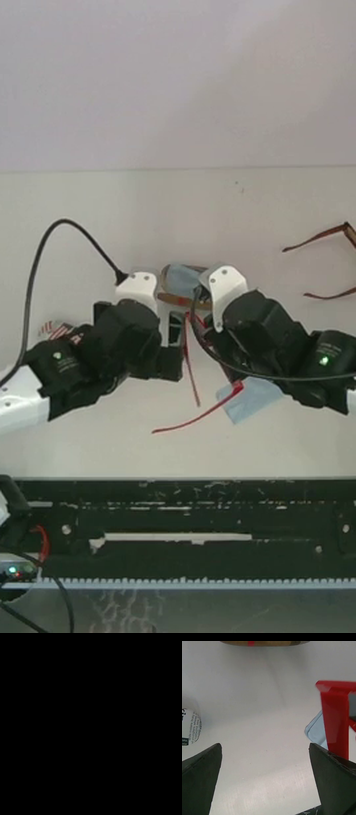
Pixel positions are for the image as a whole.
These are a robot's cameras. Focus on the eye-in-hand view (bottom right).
With respect to the gripper tips, the lateral displacement of the bright red plastic sunglasses at (337, 713) is 4.6cm to the right.
